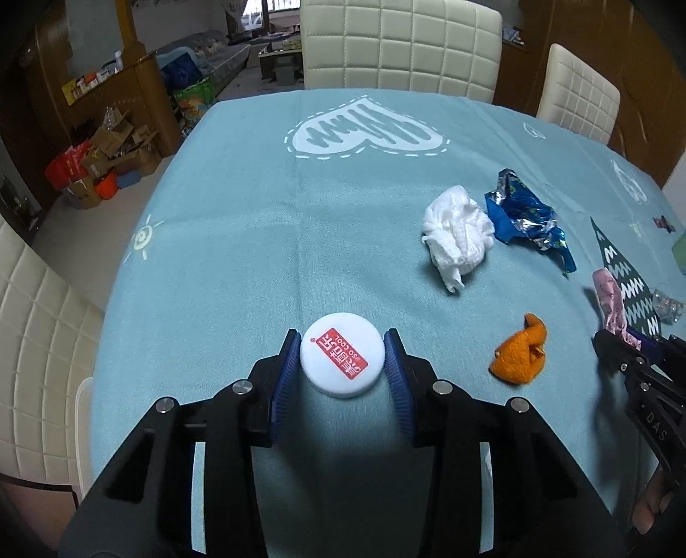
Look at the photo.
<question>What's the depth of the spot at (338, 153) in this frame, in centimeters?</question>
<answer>21.6 cm</answer>
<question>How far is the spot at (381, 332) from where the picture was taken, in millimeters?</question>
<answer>135 mm</answer>
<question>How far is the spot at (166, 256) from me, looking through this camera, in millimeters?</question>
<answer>160 mm</answer>
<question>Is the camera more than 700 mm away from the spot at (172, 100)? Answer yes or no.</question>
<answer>yes</answer>
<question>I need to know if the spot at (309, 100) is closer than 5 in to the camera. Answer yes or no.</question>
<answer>no</answer>
